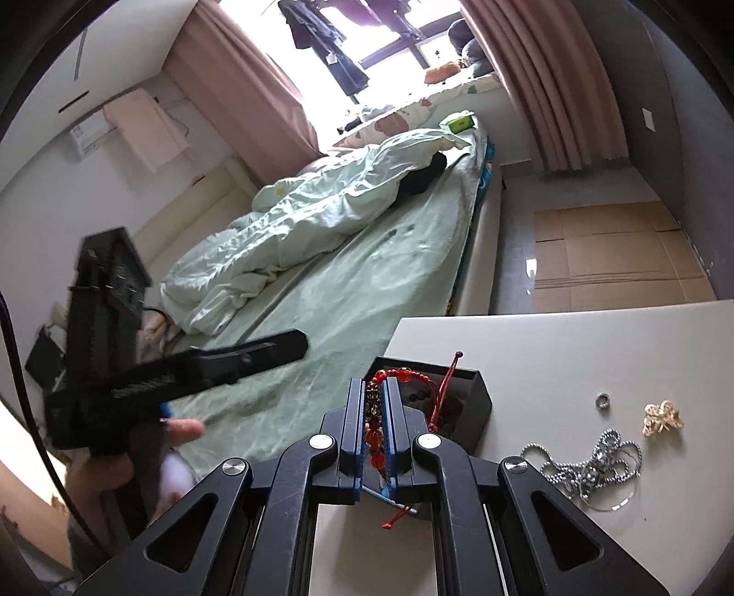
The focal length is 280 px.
Operator: From this vantage point, how far off is the surface at column 394, row 295? Use millimeters. Return JSON.
Robot: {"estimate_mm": 440}
Operator: Estimate how far from the lens the surface at column 490, row 104 is. Use millimeters. Return JSON.
Robot: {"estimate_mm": 1111}
Operator: Between the surface at column 394, row 295 and the surface at column 490, row 104, how far is it? Use millimeters. Return JSON.
Robot: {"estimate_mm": 1437}
Operator: Roughly how far is the surface at column 151, row 387 from the surface at column 425, row 539 in the actual scene? Use millimeters. Return JSON.
Robot: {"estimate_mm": 218}
